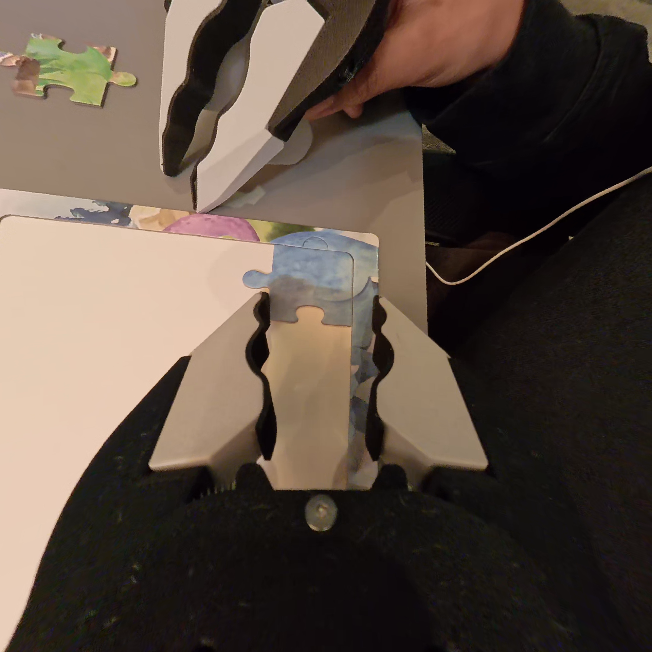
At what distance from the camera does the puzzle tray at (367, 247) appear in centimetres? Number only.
16.9
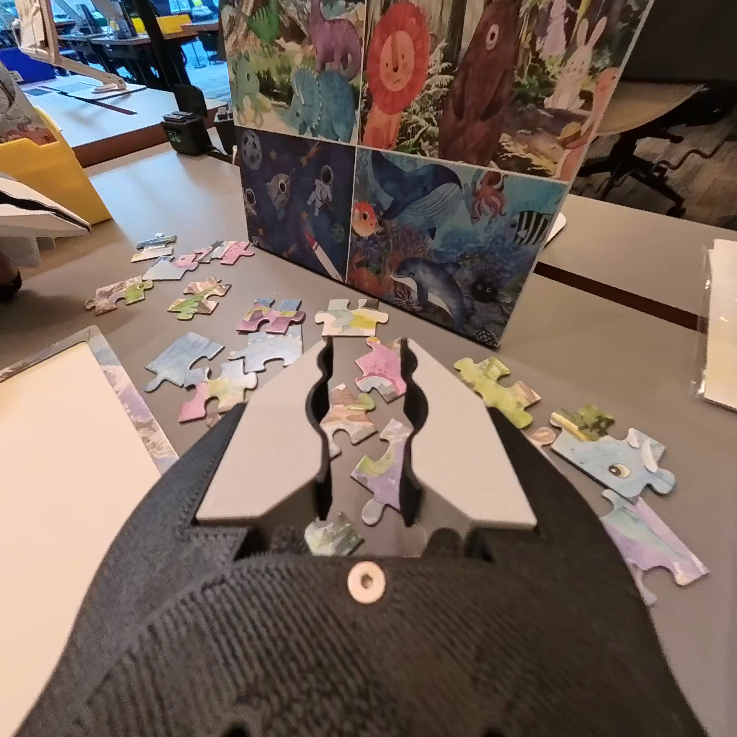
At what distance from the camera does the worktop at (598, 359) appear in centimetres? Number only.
22.5
